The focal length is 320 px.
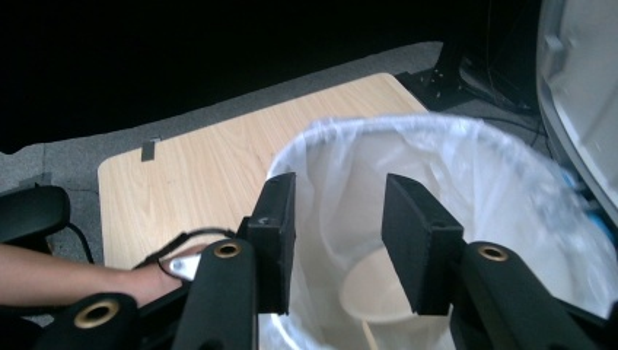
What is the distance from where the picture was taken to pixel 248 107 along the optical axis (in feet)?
4.881

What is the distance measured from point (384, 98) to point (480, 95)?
123.8 centimetres

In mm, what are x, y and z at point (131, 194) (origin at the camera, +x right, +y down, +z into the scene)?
(-285, 32, 508)

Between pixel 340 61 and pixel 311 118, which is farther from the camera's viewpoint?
pixel 340 61

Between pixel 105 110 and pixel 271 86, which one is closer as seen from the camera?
pixel 105 110

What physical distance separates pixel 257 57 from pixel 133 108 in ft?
1.754

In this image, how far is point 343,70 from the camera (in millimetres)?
1645

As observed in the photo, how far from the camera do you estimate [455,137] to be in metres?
0.255

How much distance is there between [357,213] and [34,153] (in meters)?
1.711

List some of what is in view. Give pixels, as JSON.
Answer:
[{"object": "cup", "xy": [369, 288]}, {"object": "clear plastic bag", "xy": [472, 168]}]

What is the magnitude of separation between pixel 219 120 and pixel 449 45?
118.3 cm

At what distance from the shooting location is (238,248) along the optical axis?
6.9cm

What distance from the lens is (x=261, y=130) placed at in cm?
58.8

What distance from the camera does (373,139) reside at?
0.264 m

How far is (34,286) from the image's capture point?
0.332 m

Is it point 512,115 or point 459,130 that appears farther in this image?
point 512,115

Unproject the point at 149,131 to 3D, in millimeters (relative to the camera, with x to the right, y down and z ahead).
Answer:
(-721, -194, 1430)

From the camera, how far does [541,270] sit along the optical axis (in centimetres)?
20.9
